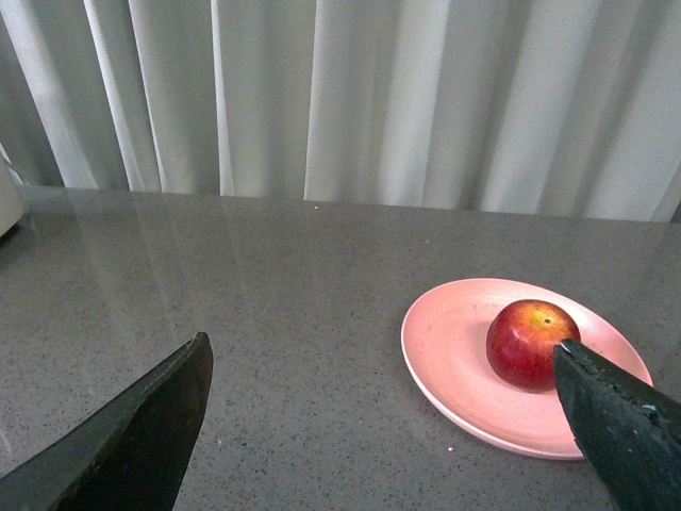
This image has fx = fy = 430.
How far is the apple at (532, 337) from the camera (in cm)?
38.7
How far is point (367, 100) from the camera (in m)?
0.651
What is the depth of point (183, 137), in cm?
71.1
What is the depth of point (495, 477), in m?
0.319
